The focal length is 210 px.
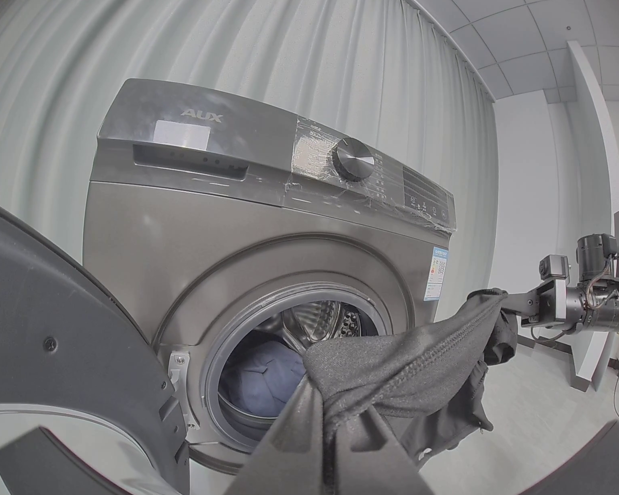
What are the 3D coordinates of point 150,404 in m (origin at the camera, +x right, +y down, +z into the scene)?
(-0.141, 0.132, 0.127)

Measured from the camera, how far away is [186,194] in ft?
0.634

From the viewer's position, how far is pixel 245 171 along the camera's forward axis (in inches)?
8.38

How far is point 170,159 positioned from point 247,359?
450mm

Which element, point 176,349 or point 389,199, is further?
point 389,199

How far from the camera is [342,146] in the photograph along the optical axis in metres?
0.248

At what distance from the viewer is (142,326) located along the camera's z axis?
0.601ft

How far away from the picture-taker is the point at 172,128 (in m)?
0.173

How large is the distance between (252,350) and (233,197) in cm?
41.4

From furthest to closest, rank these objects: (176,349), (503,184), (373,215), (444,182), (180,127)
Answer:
(503,184) > (444,182) > (373,215) > (176,349) > (180,127)

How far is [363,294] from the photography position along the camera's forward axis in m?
0.310

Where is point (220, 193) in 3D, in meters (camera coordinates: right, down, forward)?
(-0.093, -0.057, 0.207)

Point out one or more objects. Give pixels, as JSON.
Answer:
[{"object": "garment", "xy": [403, 373]}]

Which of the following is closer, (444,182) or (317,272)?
(317,272)

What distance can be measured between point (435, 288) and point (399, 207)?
21.2 centimetres

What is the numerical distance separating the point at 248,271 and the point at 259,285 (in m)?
0.022

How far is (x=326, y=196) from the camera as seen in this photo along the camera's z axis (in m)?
0.256

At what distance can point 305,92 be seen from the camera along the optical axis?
0.784 metres
